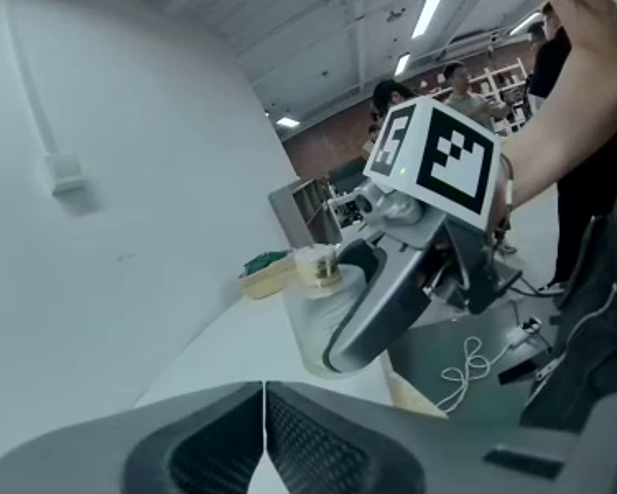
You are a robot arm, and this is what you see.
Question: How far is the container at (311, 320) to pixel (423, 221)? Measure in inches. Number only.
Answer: 4.0

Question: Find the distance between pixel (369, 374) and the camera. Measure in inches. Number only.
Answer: 13.2

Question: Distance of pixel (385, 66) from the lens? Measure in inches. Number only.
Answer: 173.0

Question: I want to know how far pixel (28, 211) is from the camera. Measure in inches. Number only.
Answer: 13.3

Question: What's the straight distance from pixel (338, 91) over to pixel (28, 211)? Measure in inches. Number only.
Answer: 225.0

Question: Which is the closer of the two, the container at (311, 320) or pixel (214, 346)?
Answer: container at (311, 320)

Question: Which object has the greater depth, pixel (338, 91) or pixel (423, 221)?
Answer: pixel (338, 91)

